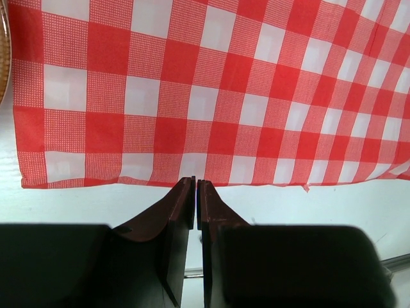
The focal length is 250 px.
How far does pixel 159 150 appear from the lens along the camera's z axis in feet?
0.76

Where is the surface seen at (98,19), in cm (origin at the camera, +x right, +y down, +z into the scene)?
(-7.6, -9.7, 17.7)

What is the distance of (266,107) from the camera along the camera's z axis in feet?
0.86

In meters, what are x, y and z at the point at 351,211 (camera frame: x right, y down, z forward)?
(0.245, 0.093, 0.418)

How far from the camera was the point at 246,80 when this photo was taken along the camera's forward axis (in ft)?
0.80

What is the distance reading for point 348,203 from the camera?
40.6cm

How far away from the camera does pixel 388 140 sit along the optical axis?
1.131 feet

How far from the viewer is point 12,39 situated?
6.48 inches

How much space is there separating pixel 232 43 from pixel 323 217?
0.31 metres

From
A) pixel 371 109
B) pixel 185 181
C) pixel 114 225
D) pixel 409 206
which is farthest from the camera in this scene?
pixel 409 206

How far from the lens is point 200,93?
23.2 centimetres

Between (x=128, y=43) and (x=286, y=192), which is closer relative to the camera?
(x=128, y=43)

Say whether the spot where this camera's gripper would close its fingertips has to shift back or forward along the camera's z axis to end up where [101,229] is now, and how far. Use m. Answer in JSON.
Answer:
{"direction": "back", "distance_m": 0.108}

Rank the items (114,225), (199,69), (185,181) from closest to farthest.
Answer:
(185,181)
(199,69)
(114,225)

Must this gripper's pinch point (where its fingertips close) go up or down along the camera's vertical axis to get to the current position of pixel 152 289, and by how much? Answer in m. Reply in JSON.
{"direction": "down", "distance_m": 0.019}

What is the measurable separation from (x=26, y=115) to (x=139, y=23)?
10.6cm

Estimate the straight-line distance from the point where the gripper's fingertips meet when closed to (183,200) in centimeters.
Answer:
4.0

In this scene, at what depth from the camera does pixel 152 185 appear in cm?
24.8

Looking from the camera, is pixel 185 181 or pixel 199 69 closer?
pixel 185 181

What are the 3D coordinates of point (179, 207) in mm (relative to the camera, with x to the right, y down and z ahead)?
(-10, 20, 101)

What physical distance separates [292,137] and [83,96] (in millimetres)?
216

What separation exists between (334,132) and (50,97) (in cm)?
30.1

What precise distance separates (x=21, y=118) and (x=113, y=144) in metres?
0.07

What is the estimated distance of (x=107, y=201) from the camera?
0.25 meters

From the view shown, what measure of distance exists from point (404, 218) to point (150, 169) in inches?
21.07

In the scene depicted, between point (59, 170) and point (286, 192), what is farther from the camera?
point (286, 192)

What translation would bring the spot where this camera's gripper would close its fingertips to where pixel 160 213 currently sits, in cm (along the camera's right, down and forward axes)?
(-1.0, 0.4, -5.8)
